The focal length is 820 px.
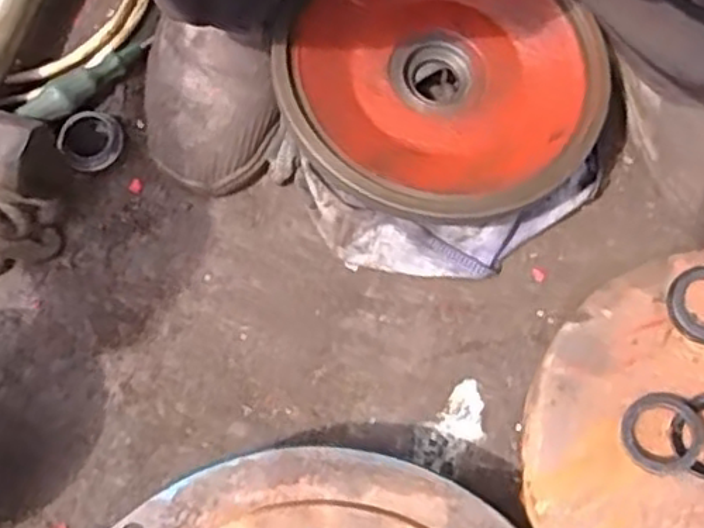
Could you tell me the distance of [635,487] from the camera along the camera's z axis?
0.449 meters

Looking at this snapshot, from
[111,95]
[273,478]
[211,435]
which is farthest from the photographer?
[111,95]

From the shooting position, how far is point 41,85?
1.838ft

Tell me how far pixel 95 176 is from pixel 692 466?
408 millimetres

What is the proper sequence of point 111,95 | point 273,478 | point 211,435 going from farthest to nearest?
point 111,95, point 211,435, point 273,478

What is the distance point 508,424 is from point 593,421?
6.4 centimetres

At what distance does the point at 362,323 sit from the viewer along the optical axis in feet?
1.732

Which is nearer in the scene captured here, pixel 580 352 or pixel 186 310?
pixel 580 352

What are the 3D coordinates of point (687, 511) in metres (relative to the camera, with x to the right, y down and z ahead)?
(0.181, 0.133, 0.446)

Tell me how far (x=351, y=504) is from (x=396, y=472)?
0.098ft

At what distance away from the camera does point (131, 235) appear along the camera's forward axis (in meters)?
0.541

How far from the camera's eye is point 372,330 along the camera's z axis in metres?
0.527

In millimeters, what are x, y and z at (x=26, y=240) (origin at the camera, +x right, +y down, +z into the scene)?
(-208, -15, 527)

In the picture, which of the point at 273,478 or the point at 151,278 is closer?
the point at 273,478

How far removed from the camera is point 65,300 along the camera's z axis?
529mm

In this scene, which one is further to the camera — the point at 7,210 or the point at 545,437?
the point at 7,210

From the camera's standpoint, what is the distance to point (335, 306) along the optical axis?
1.745 feet

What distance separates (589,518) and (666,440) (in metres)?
0.062

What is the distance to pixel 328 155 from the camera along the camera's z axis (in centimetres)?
48.3

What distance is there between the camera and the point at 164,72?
0.543 meters

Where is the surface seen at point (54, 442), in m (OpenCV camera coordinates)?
(-0.177, 0.106, 0.498)

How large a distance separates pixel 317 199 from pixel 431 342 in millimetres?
117

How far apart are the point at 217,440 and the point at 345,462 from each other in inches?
3.92
